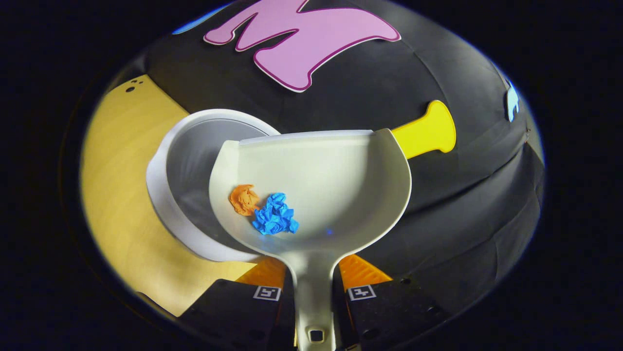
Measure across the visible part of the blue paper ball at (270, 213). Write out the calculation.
Actual span ≈ 4.1 cm
Edges: (254, 215), (294, 212)
Span in the image = sqrt((294 - 254)^2 + (215 - 212)^2) = 40 px
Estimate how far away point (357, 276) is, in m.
0.083
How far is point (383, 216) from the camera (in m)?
0.132
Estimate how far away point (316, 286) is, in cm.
8.2
